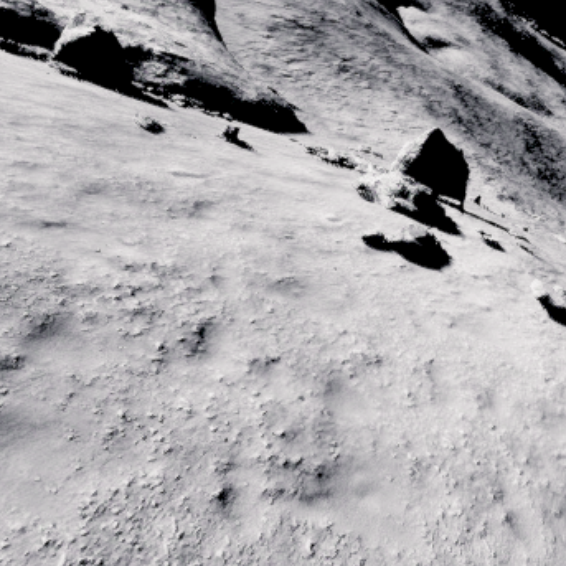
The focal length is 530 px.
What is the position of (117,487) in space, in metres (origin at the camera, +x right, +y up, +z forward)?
(-1.71, -2.13, 5.65)

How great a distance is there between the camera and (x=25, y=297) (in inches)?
281

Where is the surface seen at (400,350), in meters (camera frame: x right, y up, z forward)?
(2.18, -1.24, 9.64)

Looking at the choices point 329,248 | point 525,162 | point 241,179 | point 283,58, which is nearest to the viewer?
point 329,248

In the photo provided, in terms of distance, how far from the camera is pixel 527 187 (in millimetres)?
55706

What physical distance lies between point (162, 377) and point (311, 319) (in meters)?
3.22

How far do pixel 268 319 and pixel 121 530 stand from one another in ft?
14.0

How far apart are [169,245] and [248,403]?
12.2ft

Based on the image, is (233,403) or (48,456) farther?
(233,403)

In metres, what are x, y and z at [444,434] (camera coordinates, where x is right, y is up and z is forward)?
(2.58, -2.39, 8.25)

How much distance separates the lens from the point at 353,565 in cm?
600

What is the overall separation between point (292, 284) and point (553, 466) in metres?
5.42

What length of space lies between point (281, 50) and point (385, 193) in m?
43.2

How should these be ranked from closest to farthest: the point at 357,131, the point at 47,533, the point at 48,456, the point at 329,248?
the point at 47,533 → the point at 48,456 → the point at 329,248 → the point at 357,131

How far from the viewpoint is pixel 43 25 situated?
811 inches

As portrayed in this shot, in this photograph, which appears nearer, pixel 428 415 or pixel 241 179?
pixel 428 415

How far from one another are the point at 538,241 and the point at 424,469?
21621 millimetres

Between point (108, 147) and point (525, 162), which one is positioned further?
point (525, 162)

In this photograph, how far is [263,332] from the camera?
8594mm

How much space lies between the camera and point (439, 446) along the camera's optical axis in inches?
316

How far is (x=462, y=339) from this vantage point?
1056 centimetres

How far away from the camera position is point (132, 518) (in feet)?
17.9

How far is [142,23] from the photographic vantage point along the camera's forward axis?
94.1ft
